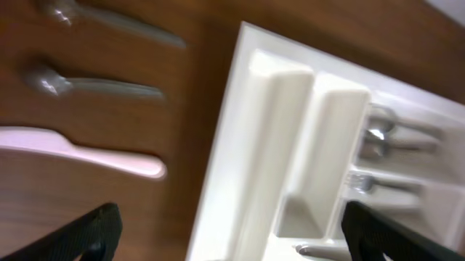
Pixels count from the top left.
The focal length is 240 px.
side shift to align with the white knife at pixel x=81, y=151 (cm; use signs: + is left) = 15.6
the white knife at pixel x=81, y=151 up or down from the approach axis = down
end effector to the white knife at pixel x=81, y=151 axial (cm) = 13.6
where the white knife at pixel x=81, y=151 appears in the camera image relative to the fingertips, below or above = above
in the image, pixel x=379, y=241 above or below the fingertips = below
